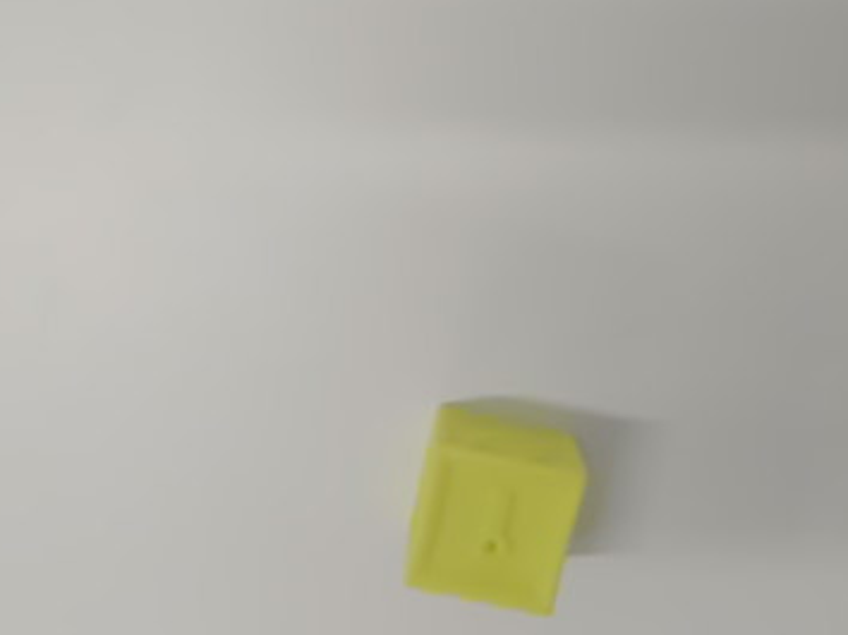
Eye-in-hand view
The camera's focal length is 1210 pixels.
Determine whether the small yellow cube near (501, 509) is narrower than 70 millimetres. Yes.
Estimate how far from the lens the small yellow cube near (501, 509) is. 16.7 inches.
